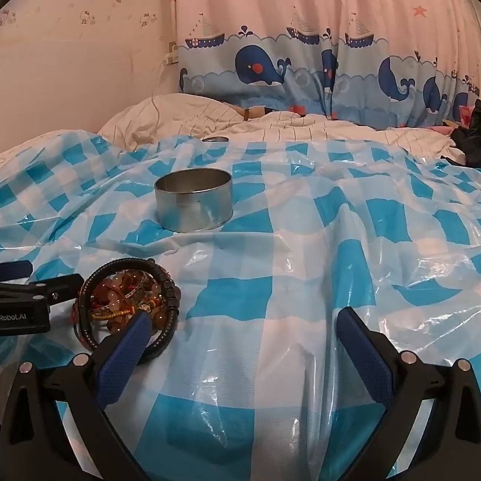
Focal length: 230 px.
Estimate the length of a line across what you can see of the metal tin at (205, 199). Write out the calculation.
Actual size ≈ 9.1 cm
Edge pixels: (156, 203), (232, 197)
Apparent size = √((232 − 156)² + (203 − 197)²) = 76 px
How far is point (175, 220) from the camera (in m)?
0.25
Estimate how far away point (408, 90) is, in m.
0.67
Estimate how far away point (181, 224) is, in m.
0.25
